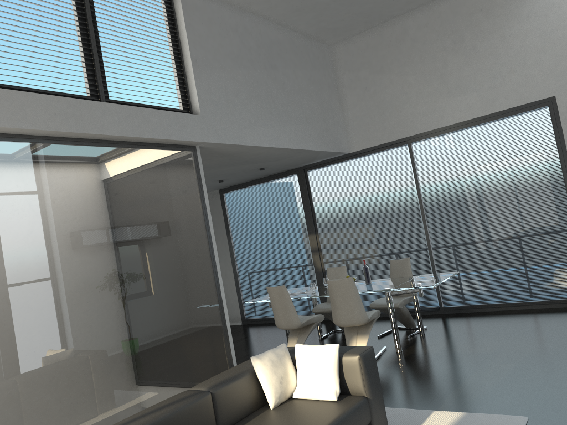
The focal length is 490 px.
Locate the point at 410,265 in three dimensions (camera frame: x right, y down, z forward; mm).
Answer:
(1709, 714, 6633)

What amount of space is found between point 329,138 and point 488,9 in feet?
9.10

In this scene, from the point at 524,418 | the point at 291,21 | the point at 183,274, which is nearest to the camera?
the point at 524,418

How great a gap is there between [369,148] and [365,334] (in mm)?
3247

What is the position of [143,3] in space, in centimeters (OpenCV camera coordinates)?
(-148, -221, 518)

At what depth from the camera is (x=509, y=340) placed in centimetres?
533

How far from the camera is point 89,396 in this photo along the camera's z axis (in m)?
3.96

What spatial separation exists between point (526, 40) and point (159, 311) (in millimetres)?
5679

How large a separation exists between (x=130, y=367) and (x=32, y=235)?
1.41 metres

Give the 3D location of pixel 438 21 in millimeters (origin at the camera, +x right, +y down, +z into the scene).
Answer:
(2232, -2749, 7056)

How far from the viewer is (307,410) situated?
320cm

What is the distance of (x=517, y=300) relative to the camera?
6681 millimetres

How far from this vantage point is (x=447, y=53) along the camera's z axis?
7015 mm

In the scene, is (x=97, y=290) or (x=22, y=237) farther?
(x=97, y=290)

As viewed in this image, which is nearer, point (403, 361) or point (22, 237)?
point (22, 237)

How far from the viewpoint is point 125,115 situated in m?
4.53

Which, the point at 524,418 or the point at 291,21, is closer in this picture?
the point at 524,418

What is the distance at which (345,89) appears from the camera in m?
8.00

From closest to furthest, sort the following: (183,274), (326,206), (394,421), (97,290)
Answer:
(394,421), (97,290), (183,274), (326,206)

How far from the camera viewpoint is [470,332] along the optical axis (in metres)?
5.93

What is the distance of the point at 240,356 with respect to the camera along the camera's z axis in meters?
6.92

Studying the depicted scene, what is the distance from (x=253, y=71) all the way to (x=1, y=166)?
3.42 m

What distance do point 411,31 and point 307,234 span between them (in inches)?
144
